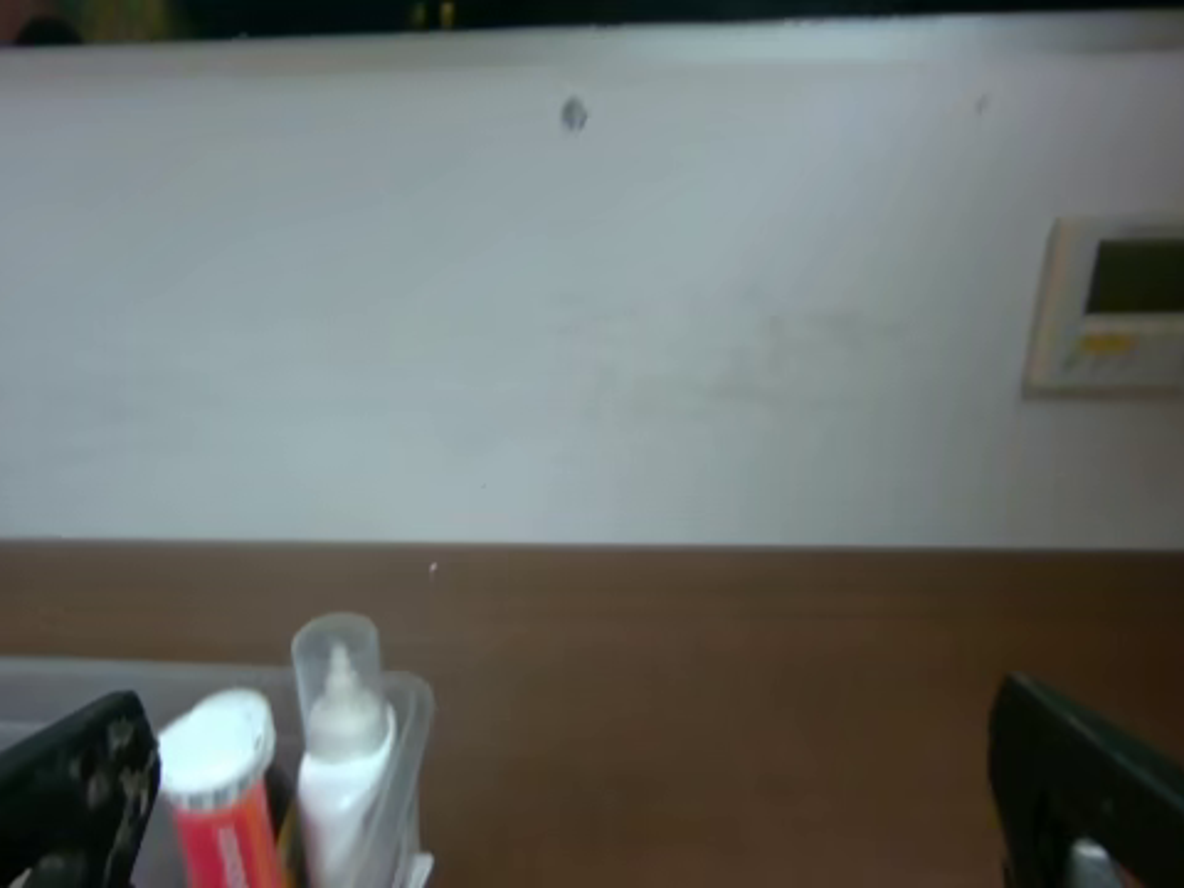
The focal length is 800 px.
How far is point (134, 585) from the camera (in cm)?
62.0
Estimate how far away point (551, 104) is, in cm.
56.4
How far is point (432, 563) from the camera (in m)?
0.645
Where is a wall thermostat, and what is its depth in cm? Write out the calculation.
Pixel: (1140, 297)
Endpoints: (1138, 218), (1138, 388)
Size in pixels = 388 - 218 = 170 px
Real size: about 12.4 cm
Distance = focal length * real size / size in pixels = 800 * 12.4 / 170 = 58.4 cm
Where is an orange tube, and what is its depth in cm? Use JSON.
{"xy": [215, 795], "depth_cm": 23.2}
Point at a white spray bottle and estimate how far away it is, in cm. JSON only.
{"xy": [344, 743], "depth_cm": 29.1}
